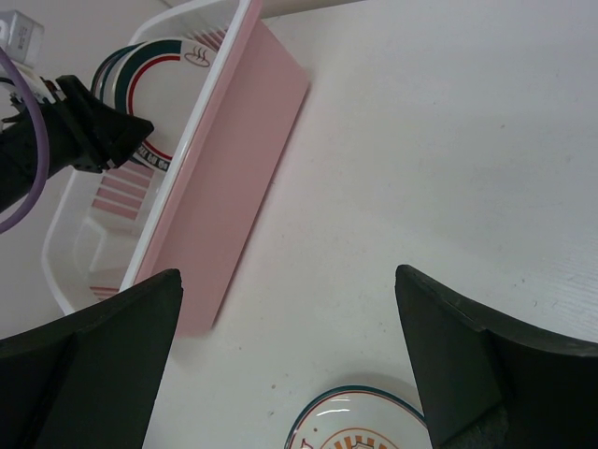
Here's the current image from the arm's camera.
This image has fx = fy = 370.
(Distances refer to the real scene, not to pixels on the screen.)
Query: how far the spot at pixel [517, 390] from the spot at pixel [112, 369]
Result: About 9.2 centimetres
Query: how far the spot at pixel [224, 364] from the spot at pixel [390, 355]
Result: About 22.5 centimetres
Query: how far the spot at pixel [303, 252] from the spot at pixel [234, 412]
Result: About 20.5 centimetres
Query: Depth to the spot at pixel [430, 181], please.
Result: About 35.3 centimetres
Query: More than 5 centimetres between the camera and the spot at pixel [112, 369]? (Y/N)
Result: Y
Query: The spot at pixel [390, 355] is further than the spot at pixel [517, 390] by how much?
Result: About 26.6 centimetres
